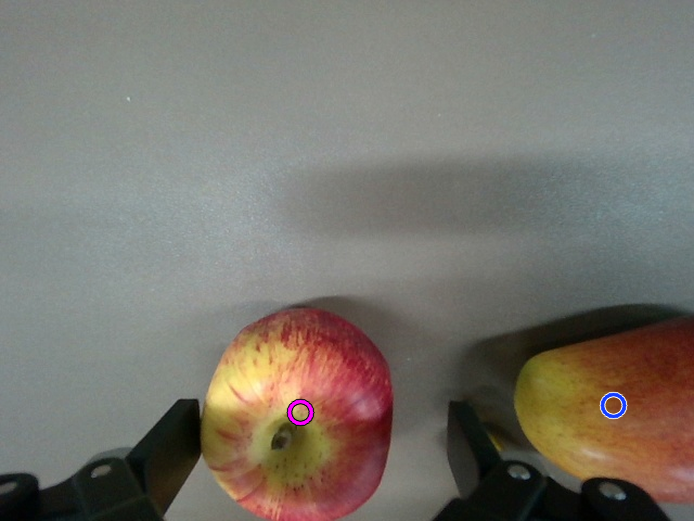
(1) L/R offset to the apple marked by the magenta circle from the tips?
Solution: Estimate: 0.006 m to the left.
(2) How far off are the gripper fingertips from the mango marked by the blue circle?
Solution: About 0.105 m straight-line.
